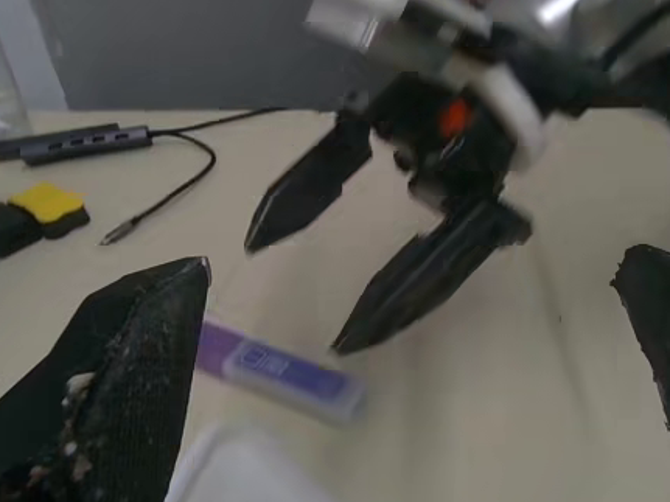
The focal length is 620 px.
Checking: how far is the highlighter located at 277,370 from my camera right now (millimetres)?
333 millimetres
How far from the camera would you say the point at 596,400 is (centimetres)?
29.5 centimetres
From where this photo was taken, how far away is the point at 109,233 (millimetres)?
468 millimetres
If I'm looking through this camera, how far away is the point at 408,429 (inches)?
11.6 inches
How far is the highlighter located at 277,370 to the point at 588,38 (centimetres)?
22.1 centimetres
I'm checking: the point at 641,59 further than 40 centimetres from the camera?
No
